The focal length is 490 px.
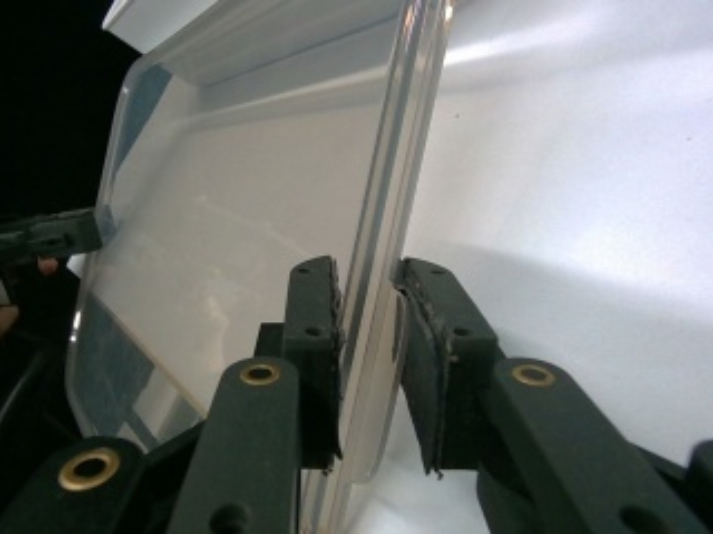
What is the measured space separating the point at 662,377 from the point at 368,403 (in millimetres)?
51

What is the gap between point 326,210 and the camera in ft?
0.579

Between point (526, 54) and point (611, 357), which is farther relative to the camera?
point (526, 54)

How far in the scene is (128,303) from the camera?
0.284 meters

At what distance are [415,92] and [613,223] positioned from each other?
0.048m

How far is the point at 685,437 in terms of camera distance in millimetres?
78

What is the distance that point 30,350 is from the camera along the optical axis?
339 mm

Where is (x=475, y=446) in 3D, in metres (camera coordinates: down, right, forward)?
(0.028, 0.018, 0.077)

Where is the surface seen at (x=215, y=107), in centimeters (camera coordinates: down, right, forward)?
(-10.4, -9.2, 30.8)

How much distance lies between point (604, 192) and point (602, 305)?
2.6 cm

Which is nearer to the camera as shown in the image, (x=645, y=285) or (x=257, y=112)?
(x=645, y=285)

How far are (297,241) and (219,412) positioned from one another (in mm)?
126

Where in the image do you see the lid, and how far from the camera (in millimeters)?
[232,201], 234 millimeters

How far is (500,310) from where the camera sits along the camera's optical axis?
0.109 m

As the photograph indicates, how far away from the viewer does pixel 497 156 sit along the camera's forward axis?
0.424ft

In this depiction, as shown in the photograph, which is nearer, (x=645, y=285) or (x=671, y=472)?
(x=671, y=472)

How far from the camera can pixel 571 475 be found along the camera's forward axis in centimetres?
5.0

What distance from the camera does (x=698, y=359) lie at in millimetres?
81
